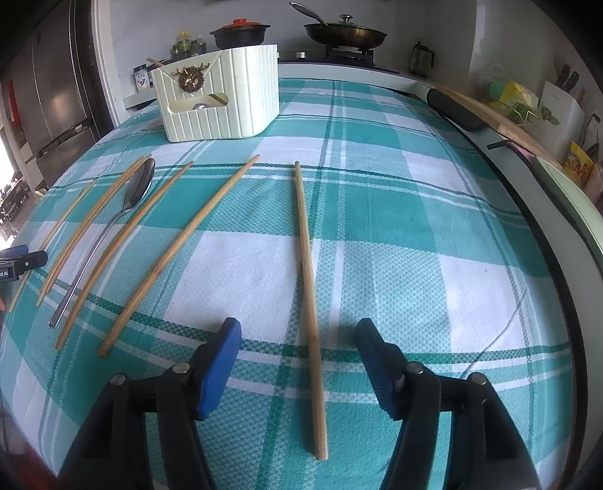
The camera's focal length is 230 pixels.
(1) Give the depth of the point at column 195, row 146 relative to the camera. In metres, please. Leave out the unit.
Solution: 0.263
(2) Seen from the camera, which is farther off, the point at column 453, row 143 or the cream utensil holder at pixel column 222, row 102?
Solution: point at column 453, row 143
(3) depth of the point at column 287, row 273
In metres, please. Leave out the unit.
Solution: 0.144
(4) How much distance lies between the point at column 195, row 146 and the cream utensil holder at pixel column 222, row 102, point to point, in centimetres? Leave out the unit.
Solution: 7.2
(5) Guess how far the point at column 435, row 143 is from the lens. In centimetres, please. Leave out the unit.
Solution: 28.0
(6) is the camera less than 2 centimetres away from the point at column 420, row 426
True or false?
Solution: false
